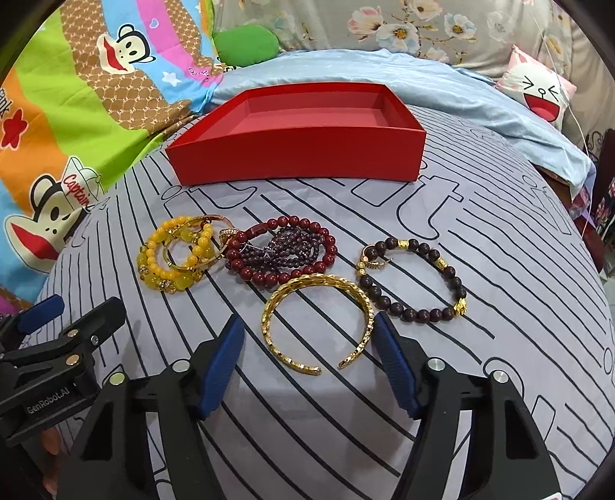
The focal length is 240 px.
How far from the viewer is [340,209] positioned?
0.585 ft

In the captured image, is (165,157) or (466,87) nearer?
(165,157)

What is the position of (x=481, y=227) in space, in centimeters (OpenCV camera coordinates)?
(13.9, -2.5, 15.4)

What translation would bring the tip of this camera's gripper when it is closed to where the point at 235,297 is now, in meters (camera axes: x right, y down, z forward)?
(-0.046, -0.013, 0.011)

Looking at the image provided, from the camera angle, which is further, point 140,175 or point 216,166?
point 140,175

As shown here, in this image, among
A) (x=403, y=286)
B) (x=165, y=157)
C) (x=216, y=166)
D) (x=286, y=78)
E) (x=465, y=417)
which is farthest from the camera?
(x=286, y=78)

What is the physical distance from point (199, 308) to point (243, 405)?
0.067 meters

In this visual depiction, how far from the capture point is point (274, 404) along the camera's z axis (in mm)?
100

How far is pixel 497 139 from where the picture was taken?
280 millimetres

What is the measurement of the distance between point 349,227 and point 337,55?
1093 mm

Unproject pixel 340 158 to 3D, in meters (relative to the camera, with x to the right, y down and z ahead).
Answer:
(0.026, -0.082, 0.182)

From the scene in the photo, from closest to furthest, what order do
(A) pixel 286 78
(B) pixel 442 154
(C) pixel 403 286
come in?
1. (C) pixel 403 286
2. (B) pixel 442 154
3. (A) pixel 286 78

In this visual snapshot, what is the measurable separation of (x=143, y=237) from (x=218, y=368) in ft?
0.561

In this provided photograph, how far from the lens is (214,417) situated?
3.74 inches

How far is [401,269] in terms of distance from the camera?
5.57 inches

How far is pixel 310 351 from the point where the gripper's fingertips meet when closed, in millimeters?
17

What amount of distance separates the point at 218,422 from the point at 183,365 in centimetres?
5.0

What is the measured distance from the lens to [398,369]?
7.8cm

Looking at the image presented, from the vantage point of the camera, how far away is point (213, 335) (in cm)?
12.5

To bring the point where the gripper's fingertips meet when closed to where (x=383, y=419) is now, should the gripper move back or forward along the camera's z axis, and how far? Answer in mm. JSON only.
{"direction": "back", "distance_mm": 39}

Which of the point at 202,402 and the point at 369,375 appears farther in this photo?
the point at 369,375

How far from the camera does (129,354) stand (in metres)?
0.117

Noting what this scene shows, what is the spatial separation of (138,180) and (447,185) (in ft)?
1.251

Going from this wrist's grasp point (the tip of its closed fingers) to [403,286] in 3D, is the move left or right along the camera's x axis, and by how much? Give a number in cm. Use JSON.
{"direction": "right", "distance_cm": 5.5}

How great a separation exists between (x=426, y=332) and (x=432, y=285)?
0.104 ft

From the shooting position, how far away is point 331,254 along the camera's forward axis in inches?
5.84

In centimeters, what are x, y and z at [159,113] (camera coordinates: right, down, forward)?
(-33.5, -32.5, 38.1)
